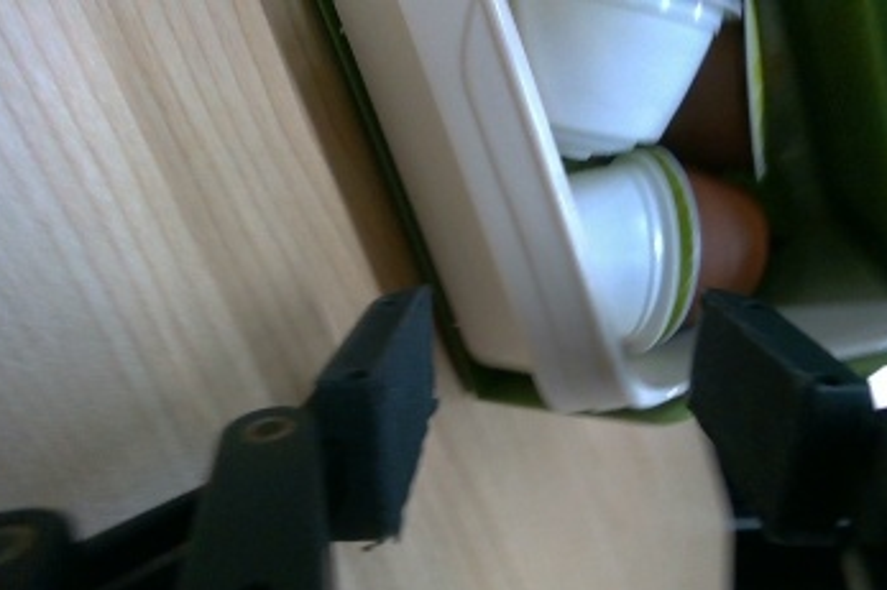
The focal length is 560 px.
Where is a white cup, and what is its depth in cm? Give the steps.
Pixel: (630, 195)
Edge pixels: (619, 157), (664, 338)
Span in pixels = √((664 - 619)² + (338 - 157)²) = 187 px
Physical span ≈ 4.5 cm
Depth = focal length × physical span / span in pixels = 560 × 4.5 / 187 = 13.5 cm
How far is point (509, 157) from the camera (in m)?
0.11
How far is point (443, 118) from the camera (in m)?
0.12
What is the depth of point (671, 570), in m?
0.33
